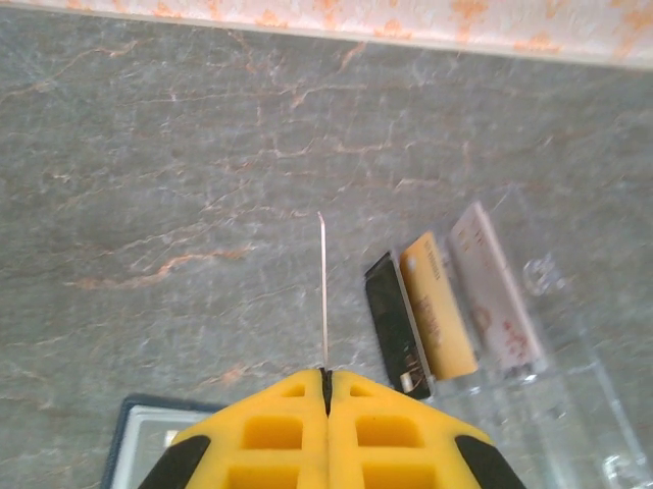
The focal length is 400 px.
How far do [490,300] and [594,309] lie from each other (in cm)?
11.9

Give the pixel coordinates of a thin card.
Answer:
[323, 295]

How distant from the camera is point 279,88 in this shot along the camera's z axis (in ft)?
1.32

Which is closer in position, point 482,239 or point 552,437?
point 482,239

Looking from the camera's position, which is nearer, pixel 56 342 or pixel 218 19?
pixel 56 342

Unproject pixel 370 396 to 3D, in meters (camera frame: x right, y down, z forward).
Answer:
(0.008, 0.030, 0.077)

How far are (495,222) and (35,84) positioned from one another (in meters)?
0.53

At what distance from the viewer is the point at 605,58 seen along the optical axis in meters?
0.35

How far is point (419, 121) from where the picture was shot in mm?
361

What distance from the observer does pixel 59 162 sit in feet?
1.36

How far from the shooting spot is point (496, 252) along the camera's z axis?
21.3 cm

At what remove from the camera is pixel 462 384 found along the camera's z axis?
275mm

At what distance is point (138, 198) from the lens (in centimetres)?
38.0

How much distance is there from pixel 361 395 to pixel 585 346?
0.856ft

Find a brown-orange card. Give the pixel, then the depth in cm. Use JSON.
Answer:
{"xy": [439, 316], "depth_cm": 24.1}

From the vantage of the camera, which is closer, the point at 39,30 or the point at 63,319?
the point at 63,319

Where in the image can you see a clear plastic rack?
(551,408)

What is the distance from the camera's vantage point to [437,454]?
0.191 ft

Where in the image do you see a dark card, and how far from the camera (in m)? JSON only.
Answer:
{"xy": [393, 326], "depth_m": 0.266}

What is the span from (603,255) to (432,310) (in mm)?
151

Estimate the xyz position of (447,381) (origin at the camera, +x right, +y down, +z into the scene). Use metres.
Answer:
(0.081, 0.098, 0.276)

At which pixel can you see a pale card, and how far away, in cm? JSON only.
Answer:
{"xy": [498, 301], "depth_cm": 21.4}
